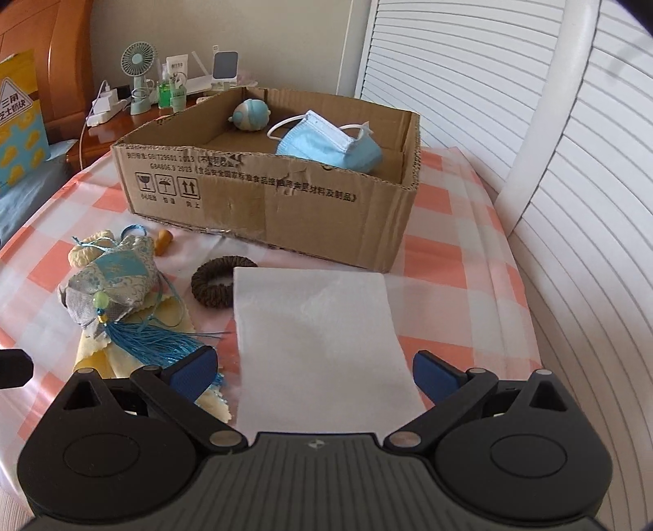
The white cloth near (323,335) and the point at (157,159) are 18.2 cm apart.
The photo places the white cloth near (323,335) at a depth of 17.1 cm.
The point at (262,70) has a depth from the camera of 81.1 cm.
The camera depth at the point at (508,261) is 26.7 cm.
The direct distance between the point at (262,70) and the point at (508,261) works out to 93.6 cm.
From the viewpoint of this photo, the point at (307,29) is 72.3 cm away.
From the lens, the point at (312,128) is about 27.2 cm away.
